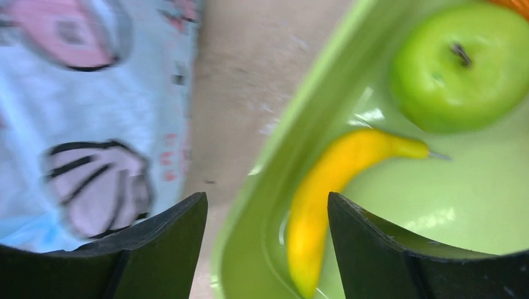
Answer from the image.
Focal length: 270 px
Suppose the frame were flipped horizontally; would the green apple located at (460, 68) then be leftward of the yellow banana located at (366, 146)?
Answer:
yes
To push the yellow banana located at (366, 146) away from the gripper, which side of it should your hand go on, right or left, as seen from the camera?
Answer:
left
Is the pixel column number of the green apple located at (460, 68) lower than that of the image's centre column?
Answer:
no
